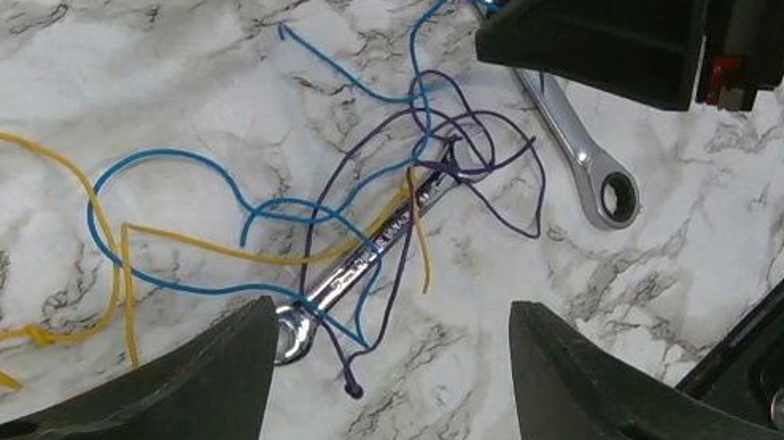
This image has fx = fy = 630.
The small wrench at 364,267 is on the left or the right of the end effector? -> left
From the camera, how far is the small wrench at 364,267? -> 27.5 centimeters
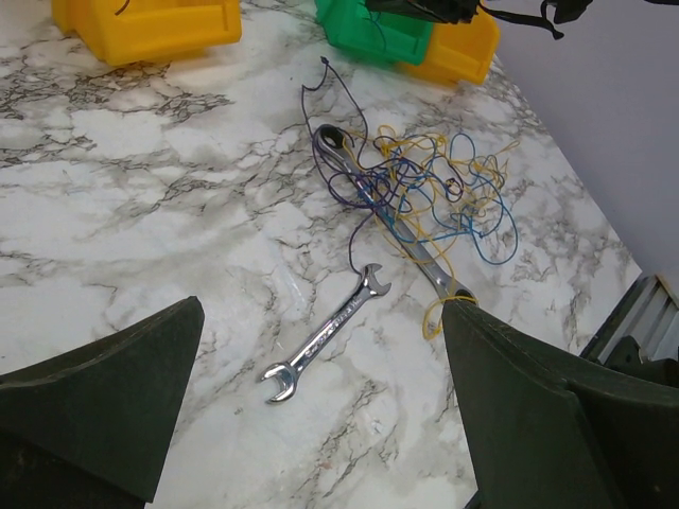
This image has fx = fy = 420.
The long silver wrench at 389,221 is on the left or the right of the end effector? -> right
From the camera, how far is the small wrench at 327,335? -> 30.7 centimeters
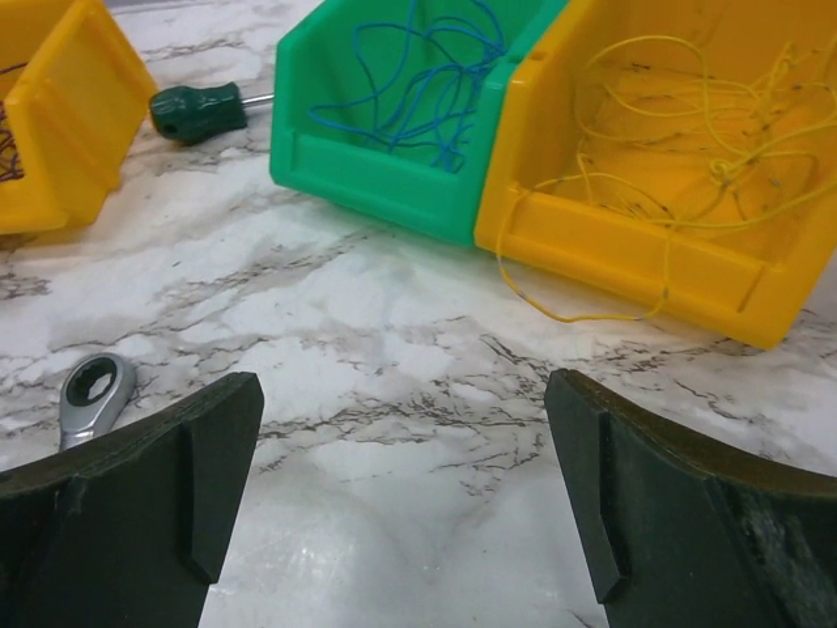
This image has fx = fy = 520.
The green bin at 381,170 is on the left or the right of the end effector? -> left
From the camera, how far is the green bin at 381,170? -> 23.4 centimeters
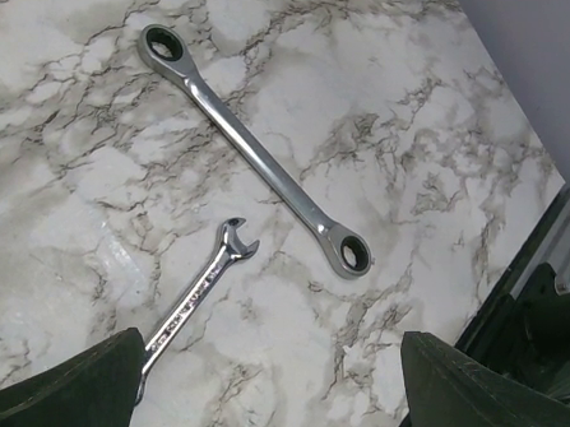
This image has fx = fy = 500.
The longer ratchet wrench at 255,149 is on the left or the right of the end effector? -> left
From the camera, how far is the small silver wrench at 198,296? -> 30.6 centimeters
